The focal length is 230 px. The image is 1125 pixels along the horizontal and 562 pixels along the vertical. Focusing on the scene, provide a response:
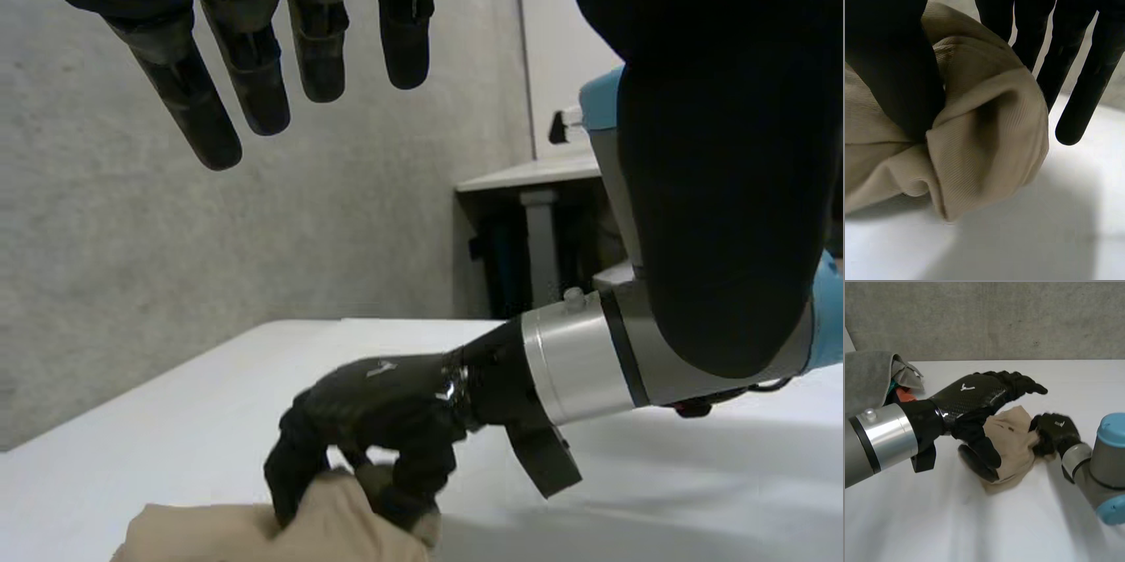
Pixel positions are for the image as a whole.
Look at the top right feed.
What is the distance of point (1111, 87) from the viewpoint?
54.2 centimetres

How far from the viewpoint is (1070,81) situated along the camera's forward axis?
59.0 centimetres

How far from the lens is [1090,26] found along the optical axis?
53.3cm

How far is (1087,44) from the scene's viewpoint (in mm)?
544
